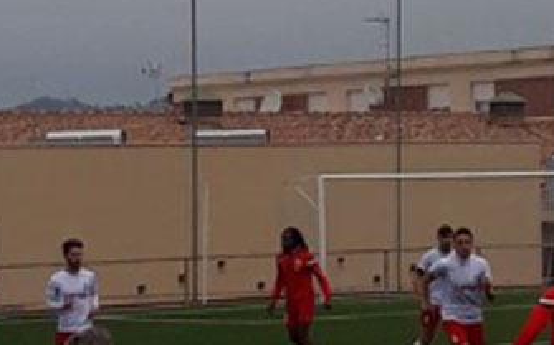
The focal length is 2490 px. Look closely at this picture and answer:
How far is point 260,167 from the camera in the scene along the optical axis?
58921 millimetres

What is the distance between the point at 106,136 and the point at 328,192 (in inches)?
254

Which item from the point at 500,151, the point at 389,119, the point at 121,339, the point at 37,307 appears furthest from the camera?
the point at 389,119

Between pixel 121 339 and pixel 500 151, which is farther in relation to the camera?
pixel 500 151

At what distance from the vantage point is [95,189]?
56463mm

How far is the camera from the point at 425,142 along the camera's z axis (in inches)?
2403

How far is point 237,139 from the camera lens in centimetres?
6267

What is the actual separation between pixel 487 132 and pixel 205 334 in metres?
33.2

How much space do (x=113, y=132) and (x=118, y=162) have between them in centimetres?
763

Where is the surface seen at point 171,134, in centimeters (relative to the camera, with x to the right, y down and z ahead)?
(-294, -106, 6917)

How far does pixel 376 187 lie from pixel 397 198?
3.45ft

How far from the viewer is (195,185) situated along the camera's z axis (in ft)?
185

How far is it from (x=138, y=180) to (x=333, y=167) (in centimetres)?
587

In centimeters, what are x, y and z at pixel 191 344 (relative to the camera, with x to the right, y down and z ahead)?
(-138, 276, 3991)

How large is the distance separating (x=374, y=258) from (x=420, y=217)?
2.02 metres

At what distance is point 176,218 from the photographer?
5683cm

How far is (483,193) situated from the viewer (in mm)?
61487

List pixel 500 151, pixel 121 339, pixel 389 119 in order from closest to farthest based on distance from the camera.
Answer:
pixel 121 339, pixel 500 151, pixel 389 119

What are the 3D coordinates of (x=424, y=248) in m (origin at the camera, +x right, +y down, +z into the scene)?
(3.51, 1.82, 59.43)

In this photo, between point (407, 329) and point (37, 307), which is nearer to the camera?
point (407, 329)

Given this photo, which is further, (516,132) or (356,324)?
(516,132)

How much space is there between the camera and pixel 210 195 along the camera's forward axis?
2269 inches

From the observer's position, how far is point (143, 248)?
56305 mm
